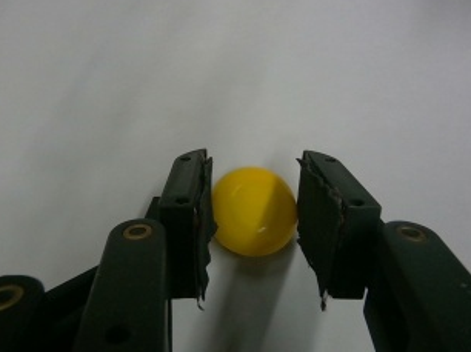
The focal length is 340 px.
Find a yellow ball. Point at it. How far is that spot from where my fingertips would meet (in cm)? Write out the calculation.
Where the fingertips would meet: at (251, 190), depth ~ 11.4 cm
Yellow ball: at (253, 202), depth ~ 9.2 cm
Forward = object depth - fingertip depth = 9.2 - 11.4 = -2.2 cm
Right of the fingertips ~ -0.1 cm
Down from the fingertips ~ 0.2 cm
Straight-line distance = sqrt(forward**2 + right**2 + down**2) = sqrt((-2.2)**2 + (-0.1)**2 + 0.2**2) = 2.2 cm
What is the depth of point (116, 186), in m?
0.12
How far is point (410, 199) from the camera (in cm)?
12.2
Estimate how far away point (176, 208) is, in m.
0.07
